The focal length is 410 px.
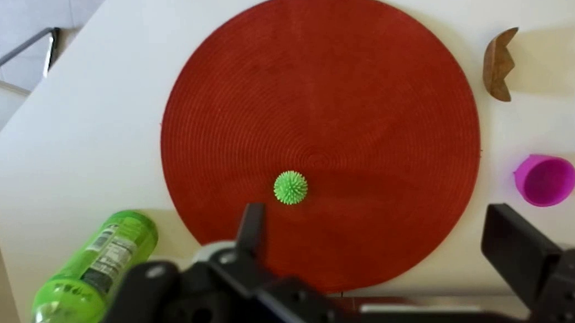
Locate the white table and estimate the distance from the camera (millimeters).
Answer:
(72, 155), 500 millimeters

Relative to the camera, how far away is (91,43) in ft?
1.513

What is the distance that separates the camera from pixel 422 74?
0.442 m

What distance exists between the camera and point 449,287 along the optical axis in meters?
0.528

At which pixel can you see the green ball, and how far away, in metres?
(291,187), 0.453 metres

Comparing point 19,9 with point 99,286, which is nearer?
point 99,286

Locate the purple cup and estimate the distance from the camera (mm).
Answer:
(545,181), 455 mm

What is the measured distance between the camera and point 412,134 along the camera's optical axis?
464 millimetres

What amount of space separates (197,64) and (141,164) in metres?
0.141

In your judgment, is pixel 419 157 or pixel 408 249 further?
pixel 408 249

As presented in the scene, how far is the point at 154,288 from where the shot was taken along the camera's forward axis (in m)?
0.101

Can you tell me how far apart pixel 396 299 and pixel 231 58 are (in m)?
0.355

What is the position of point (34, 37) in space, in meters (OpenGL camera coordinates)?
(-0.695, 0.339, -1.148)

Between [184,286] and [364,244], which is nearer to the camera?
[184,286]

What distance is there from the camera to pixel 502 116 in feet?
1.495

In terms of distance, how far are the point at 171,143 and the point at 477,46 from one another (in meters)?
0.359

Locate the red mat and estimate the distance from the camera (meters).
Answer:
[332, 82], 0.451 meters

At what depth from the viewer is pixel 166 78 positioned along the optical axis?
0.465m

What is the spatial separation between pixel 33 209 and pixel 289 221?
1.070ft

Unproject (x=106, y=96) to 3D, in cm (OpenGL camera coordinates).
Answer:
(-20.8, 7.5, -47.6)

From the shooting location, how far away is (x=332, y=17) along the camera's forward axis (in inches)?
17.00
